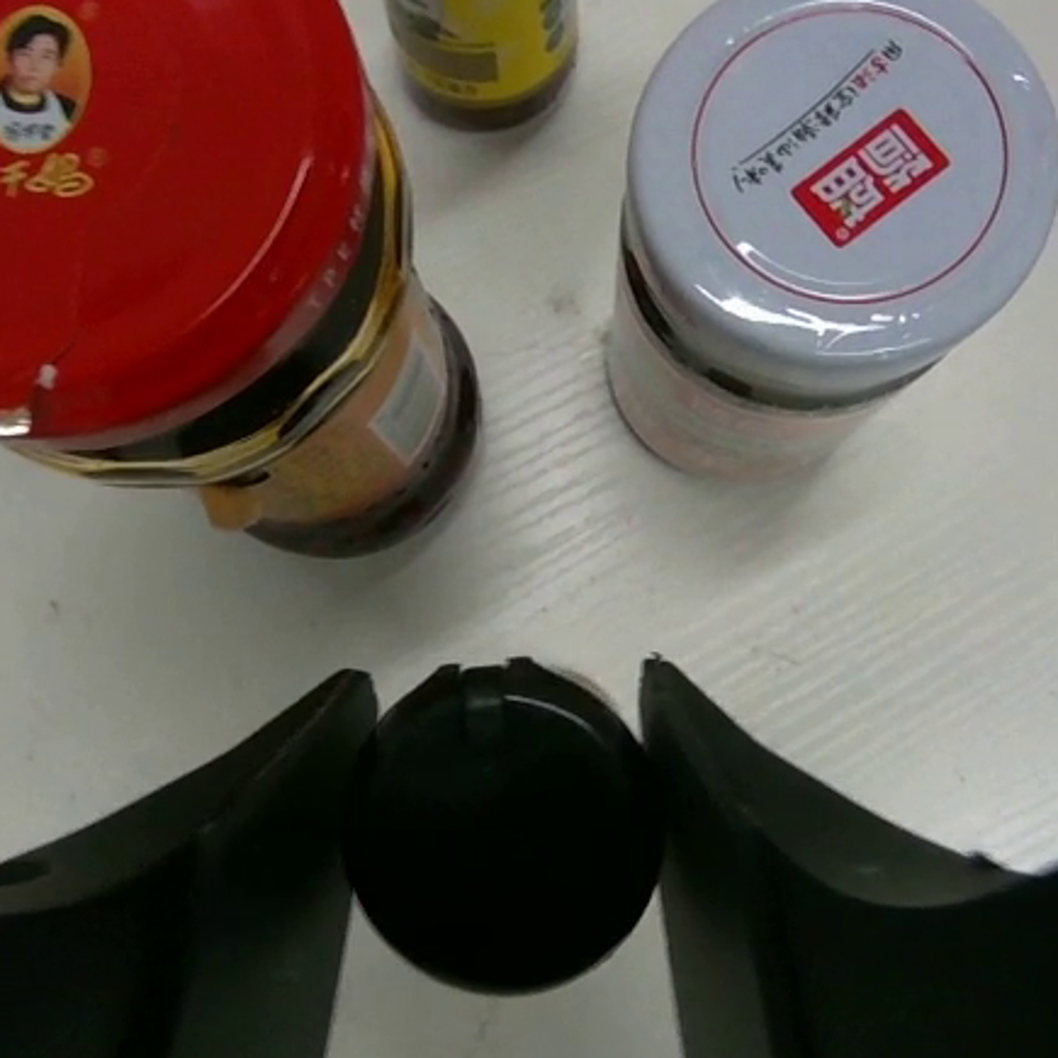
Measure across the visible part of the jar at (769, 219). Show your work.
Actual span ≈ 5.8 cm
Opposite edges: (625, 204), (1039, 249)
Apparent span = √((1039 - 625)² + (249 - 204)²) = 416 px
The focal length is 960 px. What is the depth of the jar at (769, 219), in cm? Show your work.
Depth = focal length · actual span / apparent span = 960 · 5.8 / 416 = 13.4 cm
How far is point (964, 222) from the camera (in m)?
0.132
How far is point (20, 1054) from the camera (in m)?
0.056
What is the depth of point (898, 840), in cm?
8.0
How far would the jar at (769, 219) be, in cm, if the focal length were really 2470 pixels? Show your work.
Depth = focal length · actual span / apparent span = 2470 · 5.8 / 416 = 34.4 cm
